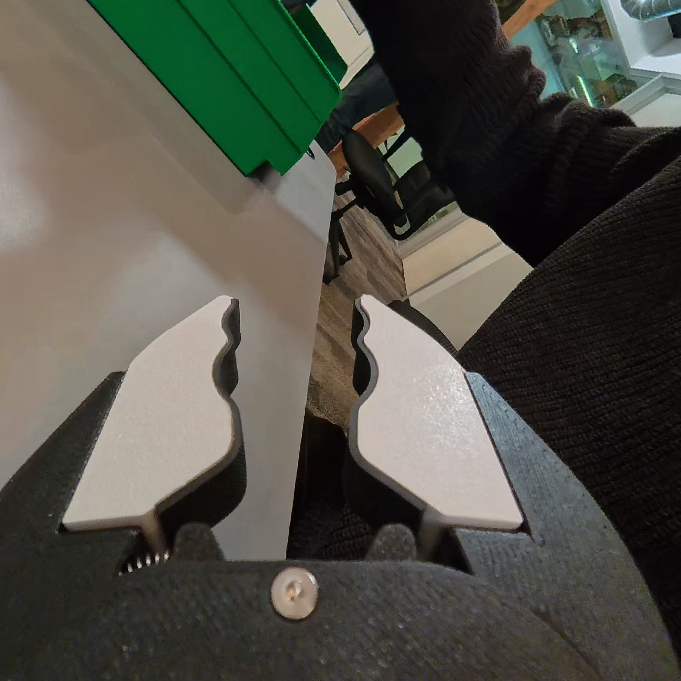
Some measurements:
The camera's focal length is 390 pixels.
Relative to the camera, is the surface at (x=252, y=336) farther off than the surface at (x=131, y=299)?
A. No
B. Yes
B.

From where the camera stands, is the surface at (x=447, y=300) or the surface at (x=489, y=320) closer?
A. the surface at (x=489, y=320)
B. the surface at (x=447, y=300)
A.

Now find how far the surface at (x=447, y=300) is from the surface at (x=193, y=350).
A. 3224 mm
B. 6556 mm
A.

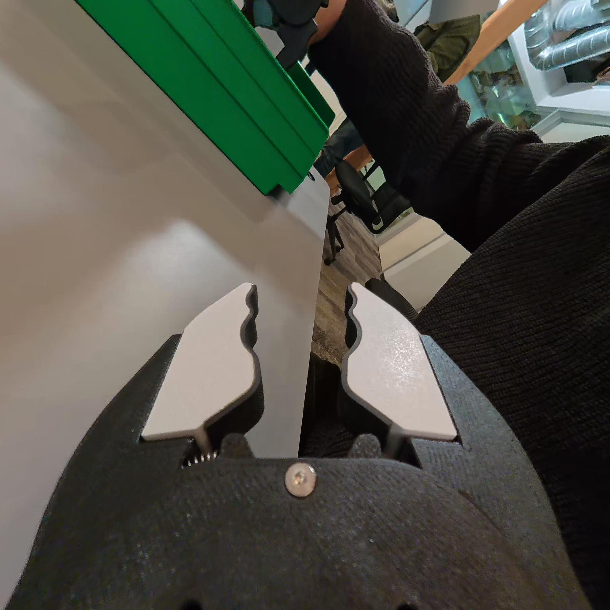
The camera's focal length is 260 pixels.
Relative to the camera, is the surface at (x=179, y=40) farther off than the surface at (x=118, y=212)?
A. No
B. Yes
B.

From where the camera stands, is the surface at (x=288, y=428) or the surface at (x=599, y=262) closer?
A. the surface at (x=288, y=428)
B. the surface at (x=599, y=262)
A.

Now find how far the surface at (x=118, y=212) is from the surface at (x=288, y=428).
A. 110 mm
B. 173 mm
B.

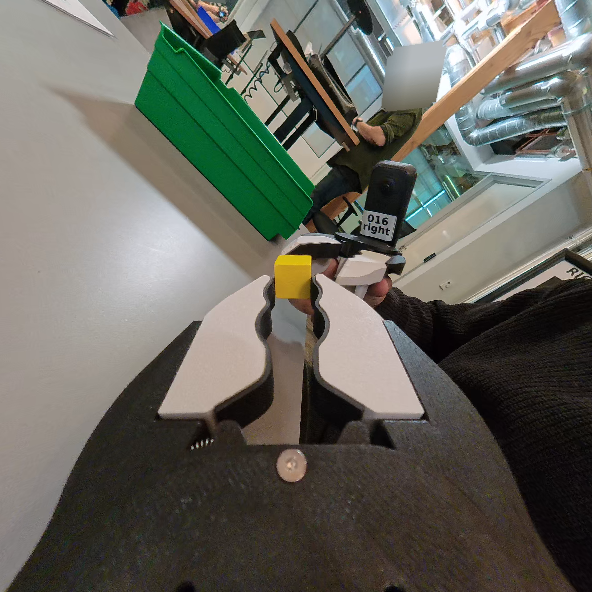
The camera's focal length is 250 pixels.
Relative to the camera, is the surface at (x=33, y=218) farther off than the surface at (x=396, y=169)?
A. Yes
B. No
B.

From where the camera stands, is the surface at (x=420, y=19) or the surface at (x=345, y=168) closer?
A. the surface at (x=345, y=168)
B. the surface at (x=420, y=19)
A.

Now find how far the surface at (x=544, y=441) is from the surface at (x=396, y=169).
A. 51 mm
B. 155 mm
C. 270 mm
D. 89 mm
C.

